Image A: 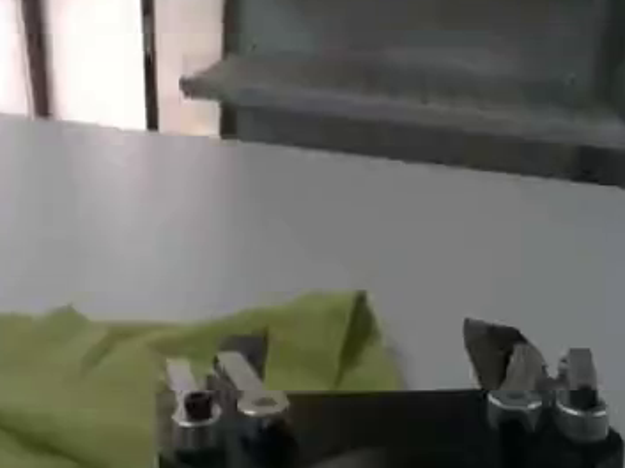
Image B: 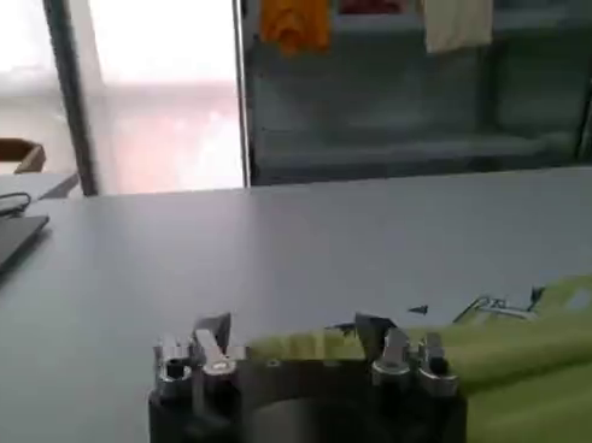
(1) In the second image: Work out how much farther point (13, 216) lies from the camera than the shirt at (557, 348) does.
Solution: 0.261 metres
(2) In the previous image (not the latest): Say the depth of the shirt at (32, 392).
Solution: 0.266 metres
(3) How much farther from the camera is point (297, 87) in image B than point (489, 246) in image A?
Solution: 1.028 metres
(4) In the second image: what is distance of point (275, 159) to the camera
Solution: 1.161 metres
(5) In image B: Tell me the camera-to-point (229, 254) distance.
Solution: 0.398 metres
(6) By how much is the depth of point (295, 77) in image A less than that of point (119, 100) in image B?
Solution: 0.362 metres
